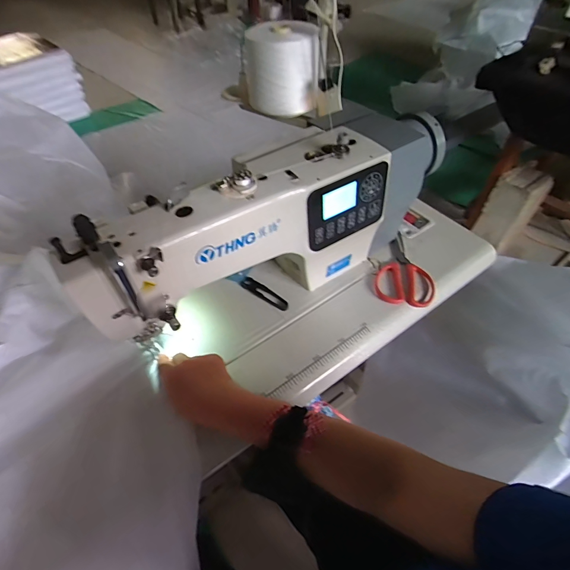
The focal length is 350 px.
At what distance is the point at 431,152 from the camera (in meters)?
0.599

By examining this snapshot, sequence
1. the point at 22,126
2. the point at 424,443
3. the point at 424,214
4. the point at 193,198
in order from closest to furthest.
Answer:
the point at 193,198, the point at 424,214, the point at 424,443, the point at 22,126

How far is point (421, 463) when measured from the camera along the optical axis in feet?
1.214

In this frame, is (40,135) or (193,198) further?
(40,135)

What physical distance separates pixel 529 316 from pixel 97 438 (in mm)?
883

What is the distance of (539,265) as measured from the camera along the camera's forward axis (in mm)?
809

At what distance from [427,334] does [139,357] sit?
2.041 ft

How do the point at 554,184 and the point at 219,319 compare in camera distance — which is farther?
the point at 554,184

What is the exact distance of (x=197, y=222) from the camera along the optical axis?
41.9 centimetres

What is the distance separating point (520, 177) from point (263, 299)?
1.183 m

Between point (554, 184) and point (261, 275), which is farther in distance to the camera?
point (554, 184)

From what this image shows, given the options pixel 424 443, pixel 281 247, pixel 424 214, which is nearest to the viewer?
pixel 281 247

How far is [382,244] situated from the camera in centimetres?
69.4

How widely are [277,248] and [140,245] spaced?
191 mm

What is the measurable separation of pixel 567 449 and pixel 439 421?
0.847ft

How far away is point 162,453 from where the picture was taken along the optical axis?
0.464 meters

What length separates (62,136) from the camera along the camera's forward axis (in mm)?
1402

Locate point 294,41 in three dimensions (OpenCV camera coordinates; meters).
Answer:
(0.020, -0.496, 0.715)

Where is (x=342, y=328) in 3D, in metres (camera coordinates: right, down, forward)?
(0.095, 0.072, 0.583)

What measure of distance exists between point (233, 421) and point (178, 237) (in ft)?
0.769

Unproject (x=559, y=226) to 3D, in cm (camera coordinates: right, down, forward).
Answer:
(120.8, -25.7, 154.5)

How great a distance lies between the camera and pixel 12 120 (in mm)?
1252

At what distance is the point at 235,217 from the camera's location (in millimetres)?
434
